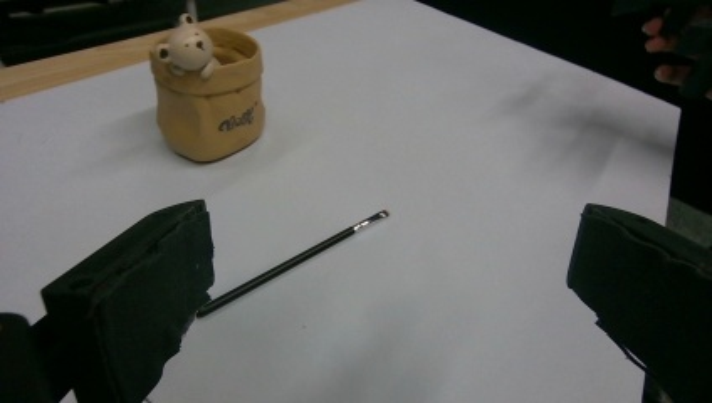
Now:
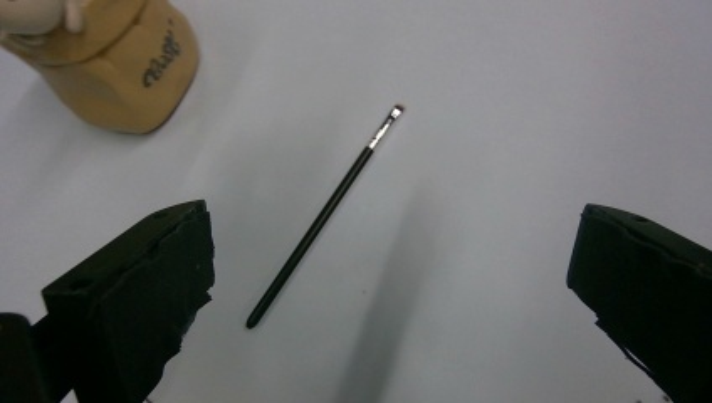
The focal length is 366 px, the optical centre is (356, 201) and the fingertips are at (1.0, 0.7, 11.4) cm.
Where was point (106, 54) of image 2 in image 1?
[210, 98]
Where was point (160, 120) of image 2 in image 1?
[212, 158]
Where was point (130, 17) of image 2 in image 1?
[236, 87]
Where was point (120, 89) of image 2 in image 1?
[203, 122]
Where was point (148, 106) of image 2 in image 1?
[211, 144]
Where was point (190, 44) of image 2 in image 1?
[259, 123]
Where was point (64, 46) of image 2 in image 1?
[191, 82]
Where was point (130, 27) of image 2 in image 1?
[232, 92]
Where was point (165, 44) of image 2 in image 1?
[245, 113]
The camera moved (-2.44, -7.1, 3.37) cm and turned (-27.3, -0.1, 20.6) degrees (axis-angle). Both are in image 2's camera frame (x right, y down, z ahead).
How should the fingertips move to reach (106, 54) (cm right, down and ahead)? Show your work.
Same point in image 1: (210, 98)
Lens distortion: small
Corrected for the turn = (210, 98) rotated by (27.3, 0.1, -20.6) degrees = (103, -50)
Shift in y = -50 - 54 = -104 px
Pixels from centre = -50 - 201 = -251 px
Depth = (focal length · move down - pixels from centre · move ahead) / shift = (366 · (-7.1) - (-251) · 3.37) / (-104) = (-2598.6 - (-845.87)) / (-104) = -1752.73 / (-104) = 16.9 cm
Right of the camera ≈ -11.7 cm
Down from the camera ≈ -6.9 cm
From the fingertips = (right, down, depth) - fingertips = (-11.7, -6.9, 16.9) - (1.0, 0.7, 11.4) = (-12.7, -7.6, 5.5) cm
Would the fingertips close on that exact spot? no
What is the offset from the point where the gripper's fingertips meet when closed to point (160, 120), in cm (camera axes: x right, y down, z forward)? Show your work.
Same point in image 1: (212, 158)
Lens distortion: small
Corrected for the turn = (212, 158) rotated by (27.3, 0.1, -20.6) degrees = (150, 27)
Shift in y = 27 - 120 = -93 px
Pixels from centre = 27 - 201 = -174 px
Depth = (focal length · move down - pixels from centre · move ahead) / shift = (366 · (-7.1) - (-174) · 3.37) / (-93) = (-2598.6 - (-586.38)) / (-93) = -2012.22 / (-93) = 21.6 cm
Right of the camera ≈ -11.7 cm
Down from the camera ≈ -4.9 cm
From the fingertips = (right, down, depth) - fingertips = (-11.7, -4.9, 21.6) - (1.0, 0.7, 11.4) = (-12.7, -5.6, 10.2) cm
Would the fingertips close on that exact spot? no
